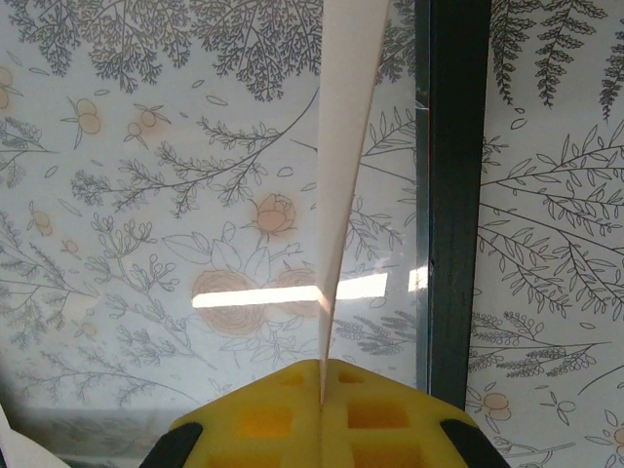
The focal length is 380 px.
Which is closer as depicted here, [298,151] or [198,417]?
[198,417]

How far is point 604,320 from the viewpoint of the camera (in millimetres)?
150

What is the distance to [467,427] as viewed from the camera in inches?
2.38

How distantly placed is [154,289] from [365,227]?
0.116 meters

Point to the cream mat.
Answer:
(346, 146)

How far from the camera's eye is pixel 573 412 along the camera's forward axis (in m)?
0.169

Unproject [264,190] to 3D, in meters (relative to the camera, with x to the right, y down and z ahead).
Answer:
(-0.021, -0.018, 0.161)

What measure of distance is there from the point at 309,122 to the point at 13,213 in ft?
0.555

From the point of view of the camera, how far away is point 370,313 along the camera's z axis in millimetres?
173

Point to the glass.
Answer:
(244, 293)

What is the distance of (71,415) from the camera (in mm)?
262

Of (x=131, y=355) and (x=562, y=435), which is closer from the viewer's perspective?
(x=562, y=435)

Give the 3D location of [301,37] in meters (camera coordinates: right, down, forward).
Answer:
(-0.005, -0.069, 0.134)

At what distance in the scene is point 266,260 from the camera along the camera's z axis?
175 millimetres

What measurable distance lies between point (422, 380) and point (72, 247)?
0.190m

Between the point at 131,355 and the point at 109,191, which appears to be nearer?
the point at 109,191

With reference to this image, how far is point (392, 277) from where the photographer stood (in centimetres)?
16.3

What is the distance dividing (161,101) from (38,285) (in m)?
0.141

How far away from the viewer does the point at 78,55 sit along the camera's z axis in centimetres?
15.6
